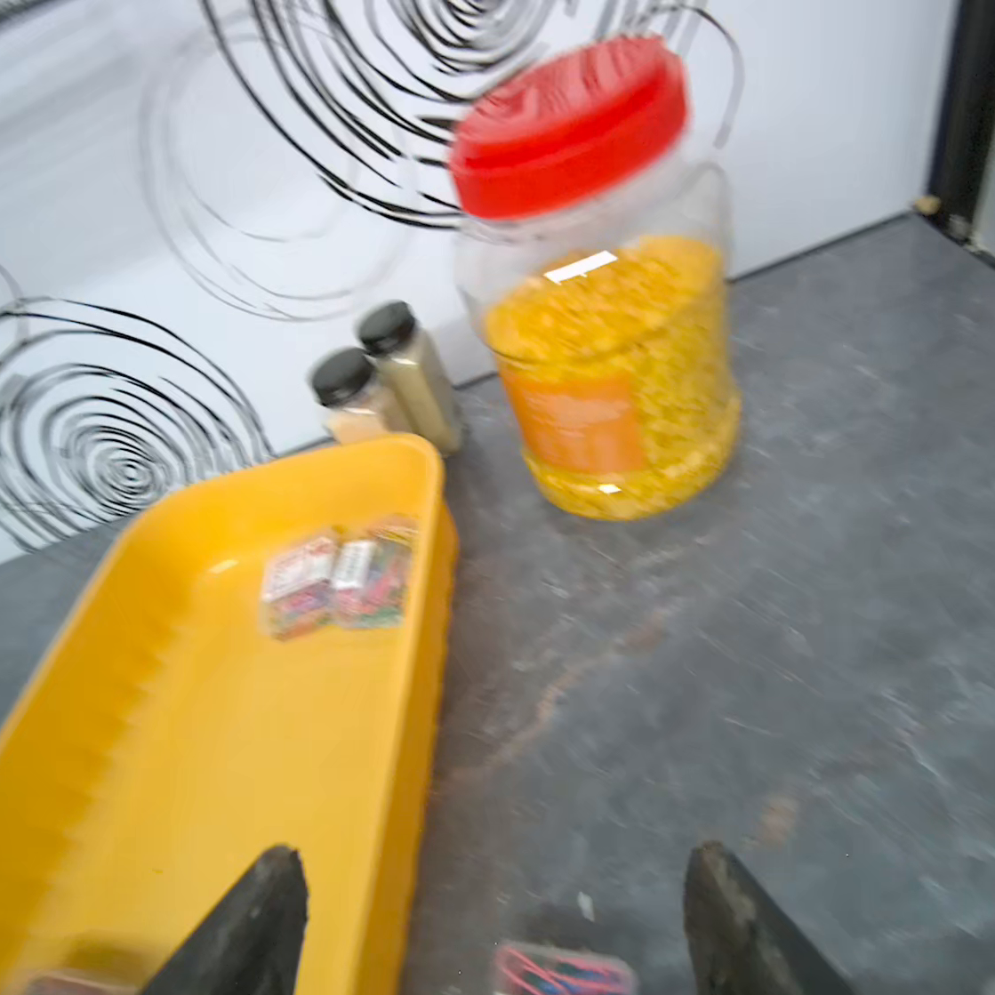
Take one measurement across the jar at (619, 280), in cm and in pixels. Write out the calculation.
True size ≈ 12.6 cm
Endpoints: (479, 333), (727, 240)
Apparent size = sqrt((727 - 479)^2 + (333 - 240)^2) = 265 px
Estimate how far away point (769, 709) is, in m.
0.271
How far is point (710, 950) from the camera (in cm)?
8.5
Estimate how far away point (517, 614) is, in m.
0.351
